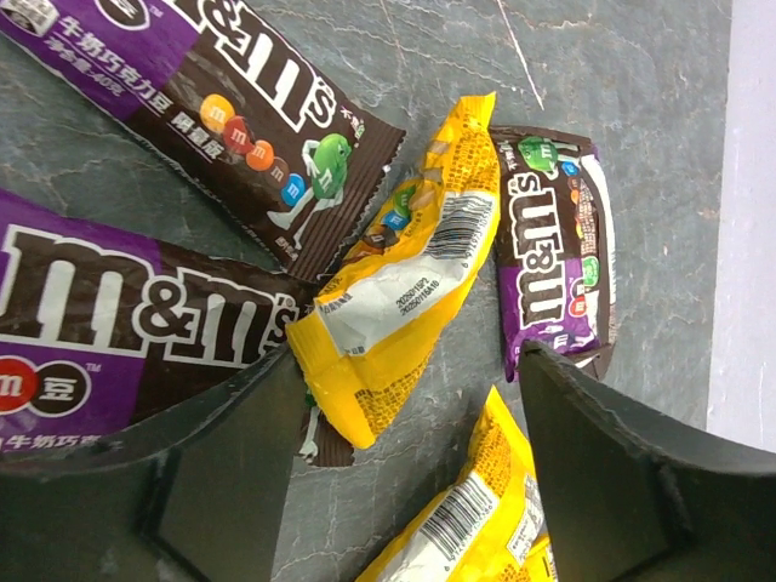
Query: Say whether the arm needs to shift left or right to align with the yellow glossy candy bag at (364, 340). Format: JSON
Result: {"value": "left"}
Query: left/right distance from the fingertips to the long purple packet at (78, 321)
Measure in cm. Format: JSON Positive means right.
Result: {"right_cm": -7.1}
